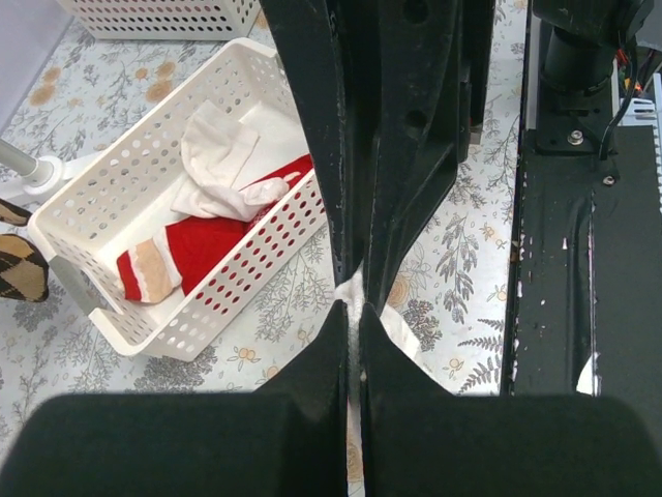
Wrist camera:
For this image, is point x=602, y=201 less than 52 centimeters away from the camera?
Yes.
